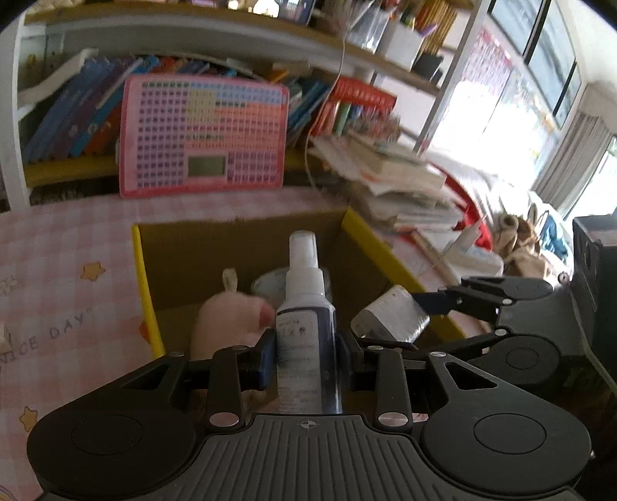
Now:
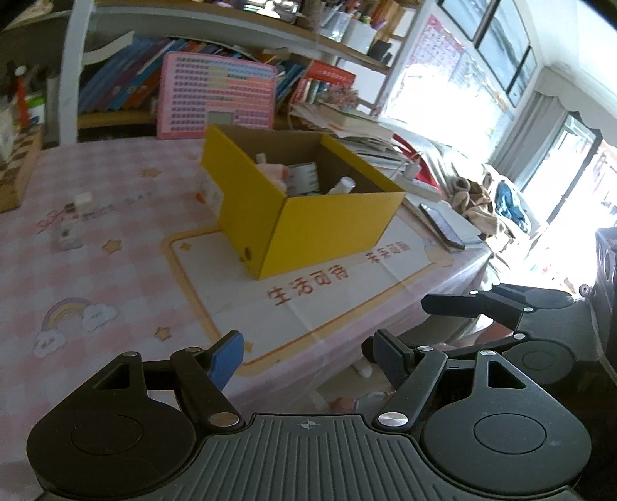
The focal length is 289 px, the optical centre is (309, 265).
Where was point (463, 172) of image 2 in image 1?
[511, 207]
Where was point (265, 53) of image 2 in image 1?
[276, 68]
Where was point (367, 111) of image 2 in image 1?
[411, 145]
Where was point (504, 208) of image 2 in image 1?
[548, 242]
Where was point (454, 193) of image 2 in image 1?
[500, 231]
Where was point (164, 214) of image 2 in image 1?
[93, 364]
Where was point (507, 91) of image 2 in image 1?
[554, 112]
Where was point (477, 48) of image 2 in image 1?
[527, 64]
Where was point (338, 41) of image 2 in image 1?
[373, 50]
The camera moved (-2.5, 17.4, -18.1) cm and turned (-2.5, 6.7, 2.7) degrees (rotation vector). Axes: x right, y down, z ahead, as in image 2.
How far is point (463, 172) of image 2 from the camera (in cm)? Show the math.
In image 1: (511, 207)
Lens distortion: too large to triangulate
Depth by eye ≈ 187.2 cm
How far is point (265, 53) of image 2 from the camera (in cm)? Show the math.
In image 1: (276, 68)
Lens distortion: too large to triangulate
Depth by eye ≈ 68.0 cm
